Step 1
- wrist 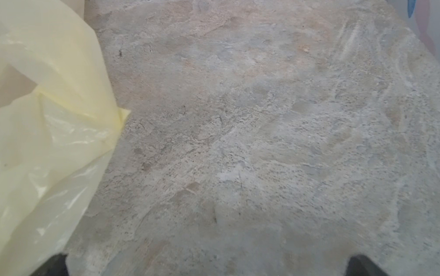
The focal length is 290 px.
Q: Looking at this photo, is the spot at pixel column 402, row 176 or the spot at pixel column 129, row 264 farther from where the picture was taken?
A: The spot at pixel column 402, row 176.
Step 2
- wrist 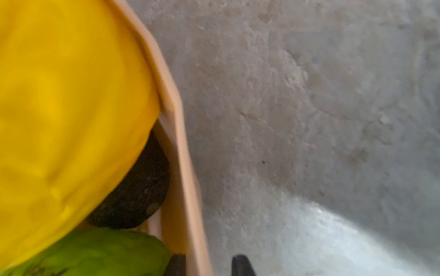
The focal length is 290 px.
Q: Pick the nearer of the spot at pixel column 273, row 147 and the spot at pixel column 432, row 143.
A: The spot at pixel column 432, row 143.
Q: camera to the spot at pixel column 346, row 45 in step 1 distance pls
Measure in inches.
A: Approx. 11.8 inches.
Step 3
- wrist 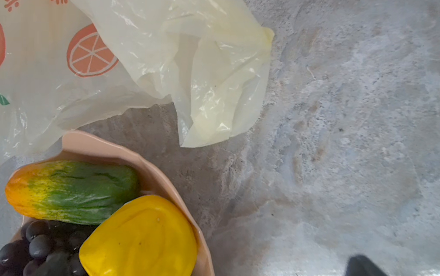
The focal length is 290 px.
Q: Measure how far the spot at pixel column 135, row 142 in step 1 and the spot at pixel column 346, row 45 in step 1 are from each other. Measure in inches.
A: Approx. 9.0 inches.
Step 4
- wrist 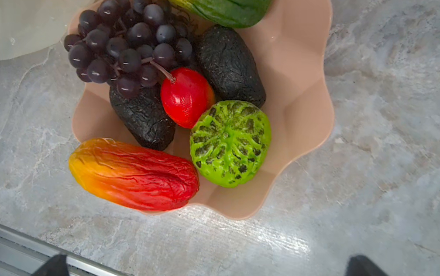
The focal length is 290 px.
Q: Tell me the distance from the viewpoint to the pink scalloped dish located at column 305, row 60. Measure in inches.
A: Approx. 10.5 inches.
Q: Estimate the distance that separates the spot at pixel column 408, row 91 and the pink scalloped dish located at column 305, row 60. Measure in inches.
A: Approx. 4.4 inches.
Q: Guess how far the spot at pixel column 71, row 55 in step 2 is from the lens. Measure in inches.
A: Approx. 2.3 inches.
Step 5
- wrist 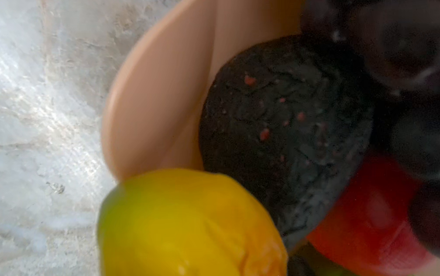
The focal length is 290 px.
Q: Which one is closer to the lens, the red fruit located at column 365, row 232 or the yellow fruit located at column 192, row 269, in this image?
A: The yellow fruit.
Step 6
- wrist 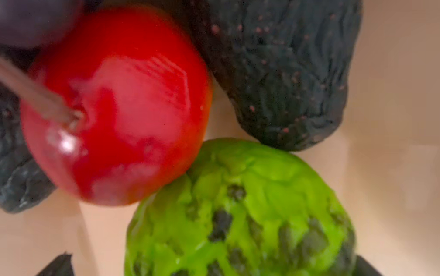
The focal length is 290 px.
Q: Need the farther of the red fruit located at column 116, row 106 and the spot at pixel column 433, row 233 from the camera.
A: The spot at pixel column 433, row 233.
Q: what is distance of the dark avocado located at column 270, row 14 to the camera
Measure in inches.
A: Approx. 2.7 inches.
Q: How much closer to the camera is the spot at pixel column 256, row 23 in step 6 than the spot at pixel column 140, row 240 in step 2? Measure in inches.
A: 1.6 inches.
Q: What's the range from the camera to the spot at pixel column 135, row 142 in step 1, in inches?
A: Approx. 8.3 inches.
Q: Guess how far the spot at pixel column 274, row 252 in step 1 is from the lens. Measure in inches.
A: Approx. 7.1 inches.
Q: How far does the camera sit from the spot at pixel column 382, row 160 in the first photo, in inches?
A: Approx. 8.8 inches.
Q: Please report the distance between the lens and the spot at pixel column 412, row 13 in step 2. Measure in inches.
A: Approx. 3.3 inches.
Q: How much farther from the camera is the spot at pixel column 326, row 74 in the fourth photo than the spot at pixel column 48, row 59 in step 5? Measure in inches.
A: 7.1 inches.
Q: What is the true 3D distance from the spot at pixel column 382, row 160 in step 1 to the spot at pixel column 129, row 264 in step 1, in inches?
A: Approx. 7.3 inches.
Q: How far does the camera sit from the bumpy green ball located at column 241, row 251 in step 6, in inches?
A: Approx. 2.9 inches.
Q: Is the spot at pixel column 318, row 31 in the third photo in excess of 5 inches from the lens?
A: Yes.
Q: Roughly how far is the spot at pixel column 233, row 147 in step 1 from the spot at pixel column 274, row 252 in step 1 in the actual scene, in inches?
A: Approx. 2.8 inches.
